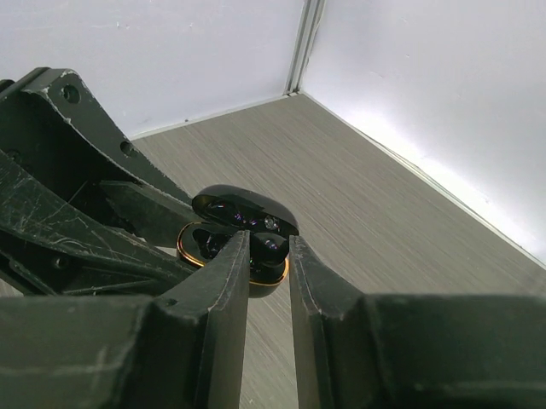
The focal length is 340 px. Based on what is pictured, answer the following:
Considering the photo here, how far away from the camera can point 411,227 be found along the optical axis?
58.2cm

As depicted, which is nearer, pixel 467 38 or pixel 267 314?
pixel 267 314

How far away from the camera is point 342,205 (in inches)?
23.16

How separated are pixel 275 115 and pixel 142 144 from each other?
11.62 inches

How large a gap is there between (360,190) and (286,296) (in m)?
0.28

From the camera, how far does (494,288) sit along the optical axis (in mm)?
526

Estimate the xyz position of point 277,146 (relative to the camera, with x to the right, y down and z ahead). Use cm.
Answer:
(0.7, -11.6, 67.2)

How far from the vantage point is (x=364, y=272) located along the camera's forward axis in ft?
1.63

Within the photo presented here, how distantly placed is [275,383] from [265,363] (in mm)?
24

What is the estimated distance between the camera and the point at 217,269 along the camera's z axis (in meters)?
0.10

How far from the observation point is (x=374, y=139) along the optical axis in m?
0.78

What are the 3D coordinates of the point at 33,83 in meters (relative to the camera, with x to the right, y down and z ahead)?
(-0.099, -0.050, 0.137)

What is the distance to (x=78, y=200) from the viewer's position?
16.4 cm

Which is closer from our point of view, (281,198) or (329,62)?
(281,198)

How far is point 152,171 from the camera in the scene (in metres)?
0.17

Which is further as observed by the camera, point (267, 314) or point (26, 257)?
point (267, 314)

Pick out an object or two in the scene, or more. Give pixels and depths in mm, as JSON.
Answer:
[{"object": "black earbud", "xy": [273, 249], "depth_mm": 145}]

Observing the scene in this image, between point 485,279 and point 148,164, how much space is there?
560mm
